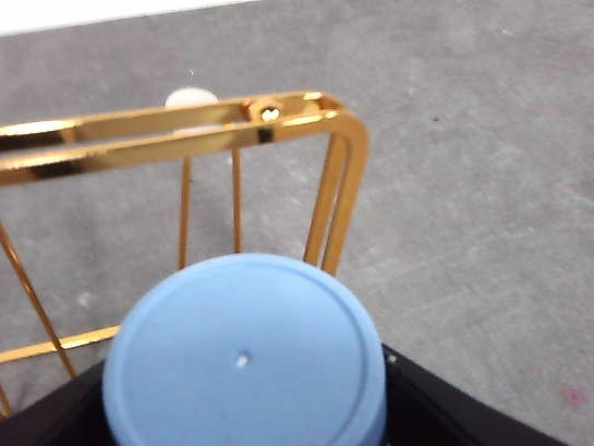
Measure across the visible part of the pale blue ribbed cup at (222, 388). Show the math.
Actual span ≈ 5.3 cm
Edge pixels: (104, 388), (384, 388)
Span in the image = 384 - 104 = 280 px
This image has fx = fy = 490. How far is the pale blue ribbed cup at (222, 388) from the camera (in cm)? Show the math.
Distance = focal length * actual span / span in the image = 490 * 5.3 / 280 = 9.3 cm
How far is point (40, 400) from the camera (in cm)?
9.9
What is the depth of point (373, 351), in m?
0.10
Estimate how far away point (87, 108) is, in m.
0.46
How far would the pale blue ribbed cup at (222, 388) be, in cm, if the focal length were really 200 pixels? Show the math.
Distance = focal length * actual span / span in the image = 200 * 5.3 / 280 = 3.8 cm
